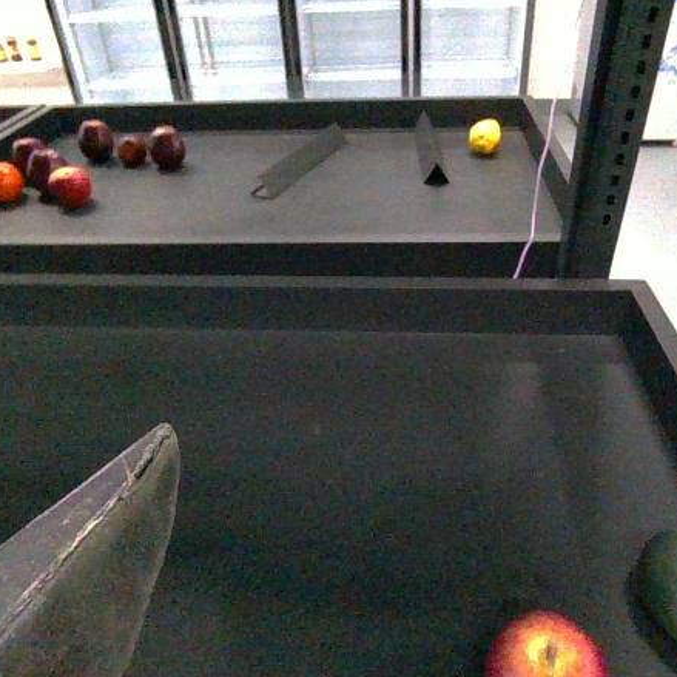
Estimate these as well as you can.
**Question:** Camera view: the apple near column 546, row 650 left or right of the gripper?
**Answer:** Right.

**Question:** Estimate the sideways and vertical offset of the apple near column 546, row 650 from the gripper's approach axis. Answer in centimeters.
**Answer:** Right by 10.3 cm / down by 33.0 cm.

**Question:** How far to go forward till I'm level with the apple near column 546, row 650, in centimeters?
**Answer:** About 16.6 cm.

